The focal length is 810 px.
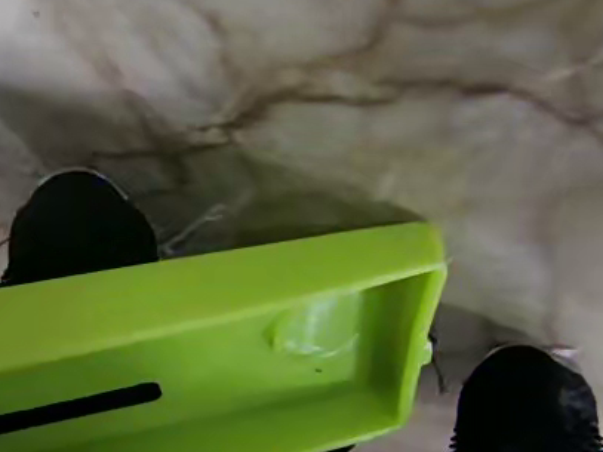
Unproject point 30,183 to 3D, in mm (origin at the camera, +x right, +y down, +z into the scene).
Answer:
(-34, -5, 98)

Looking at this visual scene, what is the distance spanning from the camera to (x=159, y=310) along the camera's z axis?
7.5 cm

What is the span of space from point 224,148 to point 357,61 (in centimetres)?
1.9

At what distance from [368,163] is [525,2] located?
0.023 metres

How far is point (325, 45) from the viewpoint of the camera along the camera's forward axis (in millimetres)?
69

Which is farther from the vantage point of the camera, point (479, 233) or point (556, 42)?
point (479, 233)

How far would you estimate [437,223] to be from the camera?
86 mm

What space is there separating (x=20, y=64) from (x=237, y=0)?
0.026 m

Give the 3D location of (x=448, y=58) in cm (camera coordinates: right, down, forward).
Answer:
(1.1, -1.3, 6.8)

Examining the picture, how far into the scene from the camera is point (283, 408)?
105mm

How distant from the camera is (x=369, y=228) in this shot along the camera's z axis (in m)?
0.084

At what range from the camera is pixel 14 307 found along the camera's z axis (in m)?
0.073

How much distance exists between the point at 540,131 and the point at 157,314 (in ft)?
0.118

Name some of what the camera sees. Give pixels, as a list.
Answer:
- clip (62, 394)

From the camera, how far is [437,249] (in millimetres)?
85

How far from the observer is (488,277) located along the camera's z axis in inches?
3.63

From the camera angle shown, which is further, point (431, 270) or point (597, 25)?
point (431, 270)

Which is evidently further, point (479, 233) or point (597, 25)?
point (479, 233)
